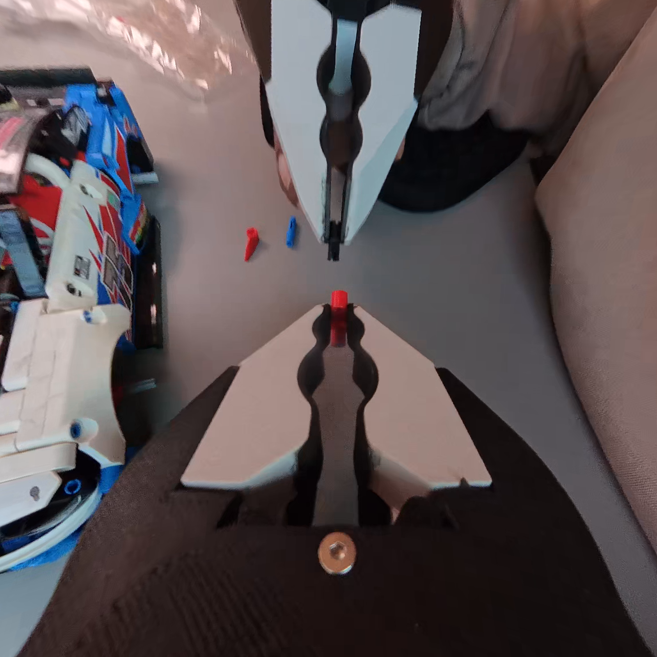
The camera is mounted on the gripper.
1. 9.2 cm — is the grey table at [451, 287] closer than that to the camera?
No.
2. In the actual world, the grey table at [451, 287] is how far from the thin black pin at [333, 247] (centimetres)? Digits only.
11.1
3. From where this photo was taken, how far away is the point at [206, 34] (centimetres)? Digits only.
32.5
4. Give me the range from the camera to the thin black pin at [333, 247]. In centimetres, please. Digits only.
13.3
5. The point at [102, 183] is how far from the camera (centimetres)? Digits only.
18.3
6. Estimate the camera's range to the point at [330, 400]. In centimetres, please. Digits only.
16.8
